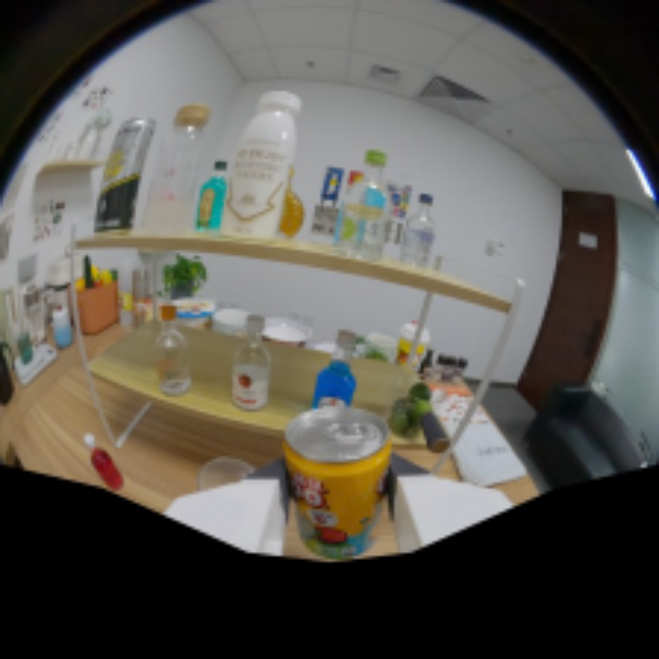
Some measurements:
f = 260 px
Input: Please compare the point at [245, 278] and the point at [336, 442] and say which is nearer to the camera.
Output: Pretty sure it's the point at [336, 442].
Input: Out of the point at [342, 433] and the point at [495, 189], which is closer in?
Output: The point at [342, 433] is closest.
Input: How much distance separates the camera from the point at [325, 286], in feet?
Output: 6.7 feet, roughly.
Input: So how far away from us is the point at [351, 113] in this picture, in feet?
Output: 4.9 feet or so.
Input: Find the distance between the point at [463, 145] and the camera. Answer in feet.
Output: Depth: 5.1 feet.
